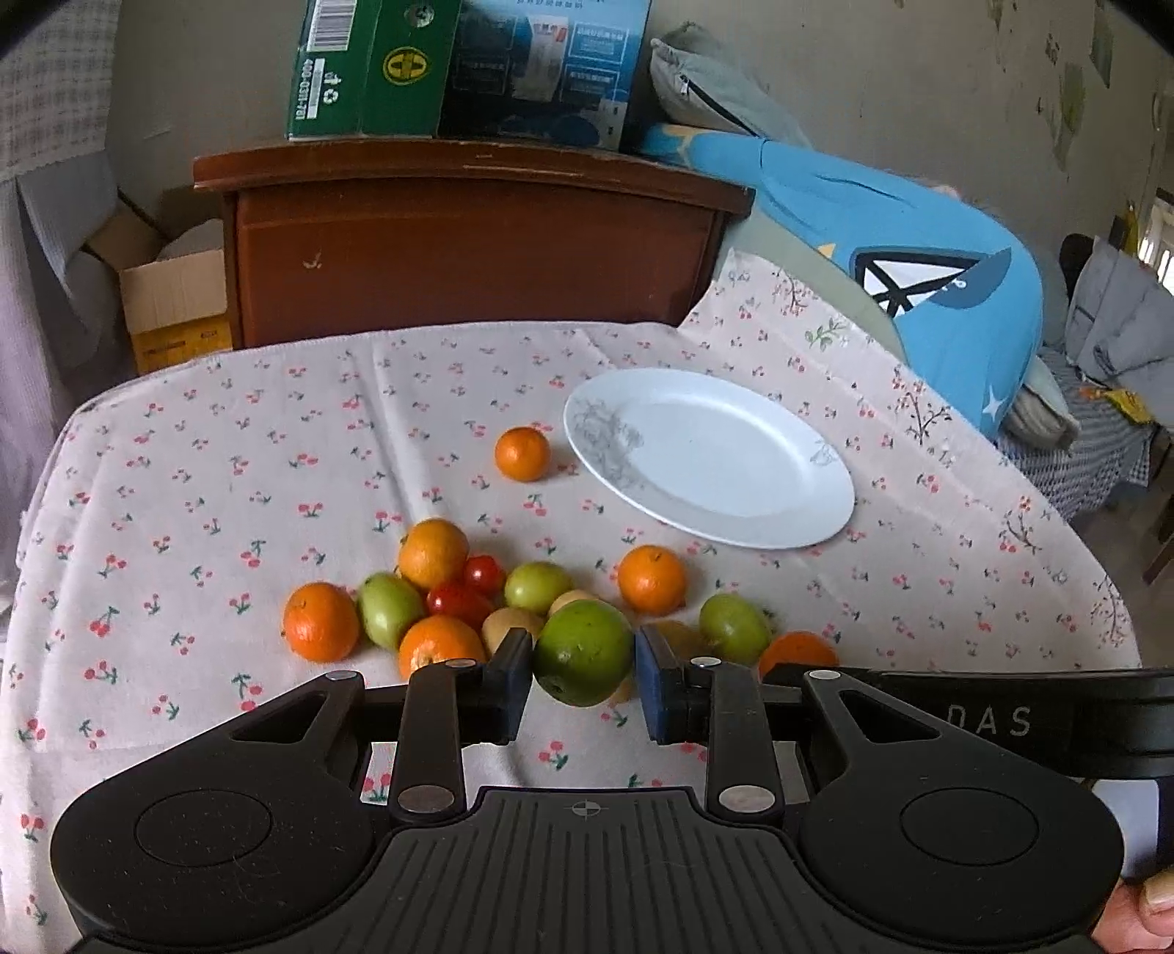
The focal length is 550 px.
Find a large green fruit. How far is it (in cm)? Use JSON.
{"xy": [582, 650], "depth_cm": 13.9}
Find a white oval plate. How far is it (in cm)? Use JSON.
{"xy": [732, 470], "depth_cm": 35.0}
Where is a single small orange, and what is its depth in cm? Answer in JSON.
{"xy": [521, 454], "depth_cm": 29.4}
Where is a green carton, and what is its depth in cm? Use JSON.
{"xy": [367, 65], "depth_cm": 26.1}
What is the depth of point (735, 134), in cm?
47.8
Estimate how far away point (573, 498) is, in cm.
30.5
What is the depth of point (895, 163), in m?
0.877
